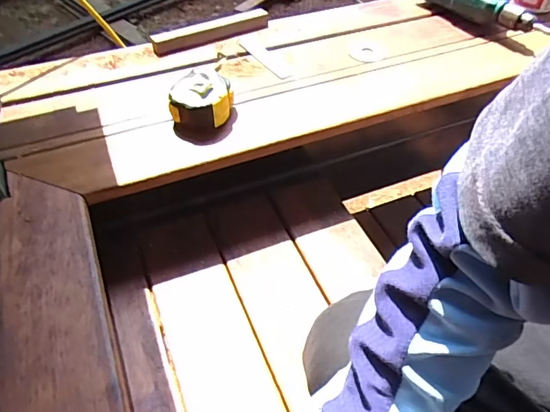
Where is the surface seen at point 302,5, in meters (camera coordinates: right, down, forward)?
(0.136, -1.007, 2.270)

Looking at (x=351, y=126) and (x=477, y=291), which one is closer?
(x=477, y=291)

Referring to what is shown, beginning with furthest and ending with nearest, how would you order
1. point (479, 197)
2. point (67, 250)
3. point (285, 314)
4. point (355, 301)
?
1. point (285, 314)
2. point (67, 250)
3. point (355, 301)
4. point (479, 197)

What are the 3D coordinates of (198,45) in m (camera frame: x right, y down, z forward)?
(-0.116, -0.243, 0.688)

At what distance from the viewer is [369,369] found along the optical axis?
267mm

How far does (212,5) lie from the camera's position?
2.252 m

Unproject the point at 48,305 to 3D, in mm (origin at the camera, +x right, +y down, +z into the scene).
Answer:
(-193, 85, 387)

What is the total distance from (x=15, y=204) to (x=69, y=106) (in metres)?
0.174

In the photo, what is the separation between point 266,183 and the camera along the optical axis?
24.71 inches

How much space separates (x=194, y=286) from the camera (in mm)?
539

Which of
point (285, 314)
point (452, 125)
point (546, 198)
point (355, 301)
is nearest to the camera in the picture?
point (546, 198)

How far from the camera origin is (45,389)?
0.340 m

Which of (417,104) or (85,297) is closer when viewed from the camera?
(85,297)

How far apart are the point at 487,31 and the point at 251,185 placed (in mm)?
443

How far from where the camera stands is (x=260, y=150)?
537mm

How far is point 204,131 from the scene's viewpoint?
550mm

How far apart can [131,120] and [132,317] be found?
0.237 metres

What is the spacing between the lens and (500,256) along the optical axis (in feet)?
0.635

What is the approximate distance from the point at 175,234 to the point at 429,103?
377mm

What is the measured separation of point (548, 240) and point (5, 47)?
2.584 meters

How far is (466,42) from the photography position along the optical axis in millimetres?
697

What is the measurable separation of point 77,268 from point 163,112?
0.231 metres
